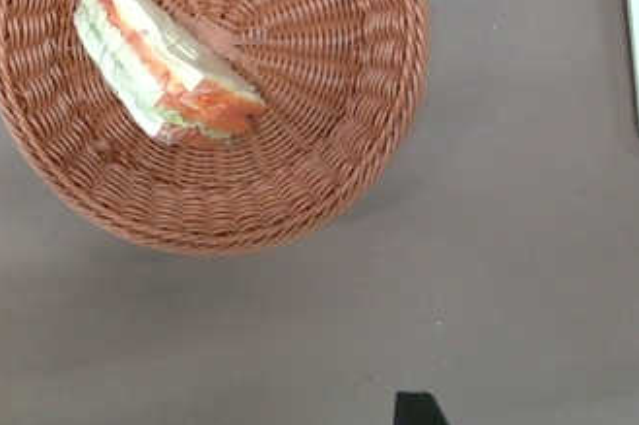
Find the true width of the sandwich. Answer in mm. 61mm
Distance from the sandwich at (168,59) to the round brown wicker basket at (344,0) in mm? 152mm
